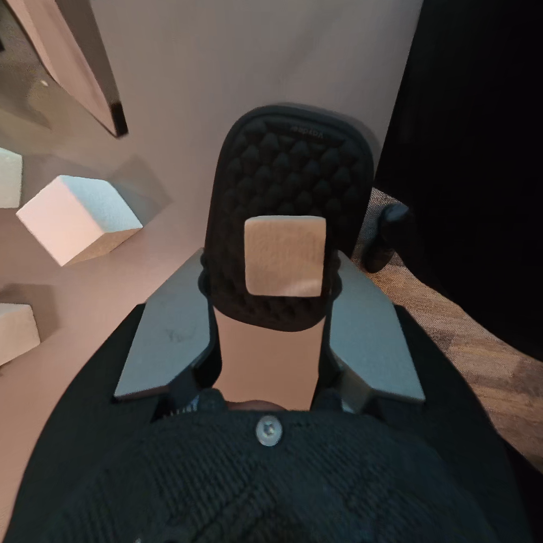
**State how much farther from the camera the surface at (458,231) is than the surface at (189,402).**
about 113 millimetres

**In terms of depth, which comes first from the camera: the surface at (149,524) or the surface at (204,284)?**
the surface at (149,524)

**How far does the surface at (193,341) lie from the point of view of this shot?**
about 74 millimetres

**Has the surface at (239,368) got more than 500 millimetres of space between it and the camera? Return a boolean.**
false

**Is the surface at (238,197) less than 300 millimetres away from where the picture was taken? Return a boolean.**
true

